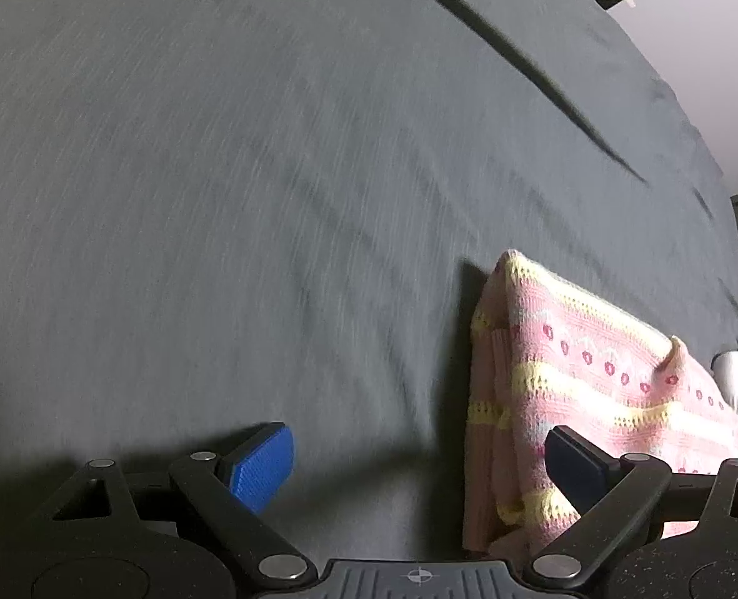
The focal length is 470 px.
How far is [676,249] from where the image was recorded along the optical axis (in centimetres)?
39.1

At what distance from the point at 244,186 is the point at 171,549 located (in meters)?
0.138

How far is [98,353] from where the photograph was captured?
5.12 inches

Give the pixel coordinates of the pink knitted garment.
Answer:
(582, 380)

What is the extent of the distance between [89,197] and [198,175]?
0.137ft

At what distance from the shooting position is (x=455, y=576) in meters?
0.058

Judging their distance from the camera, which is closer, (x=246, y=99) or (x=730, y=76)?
(x=246, y=99)

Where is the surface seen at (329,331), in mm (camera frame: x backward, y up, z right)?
(-178, -12, -15)

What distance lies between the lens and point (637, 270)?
0.330 meters

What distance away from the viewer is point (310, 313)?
176 mm

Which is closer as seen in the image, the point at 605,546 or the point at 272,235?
the point at 605,546

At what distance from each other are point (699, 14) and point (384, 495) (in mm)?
2063

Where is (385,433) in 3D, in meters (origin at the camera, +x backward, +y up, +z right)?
(-0.179, -0.052, 0.006)

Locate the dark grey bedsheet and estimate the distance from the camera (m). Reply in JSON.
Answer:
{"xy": [245, 150], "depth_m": 0.176}

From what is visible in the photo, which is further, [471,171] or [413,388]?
[471,171]

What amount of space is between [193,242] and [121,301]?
0.033 m

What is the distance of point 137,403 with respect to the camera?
13.3 cm

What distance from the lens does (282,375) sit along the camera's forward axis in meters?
0.163

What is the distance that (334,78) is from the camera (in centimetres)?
21.0
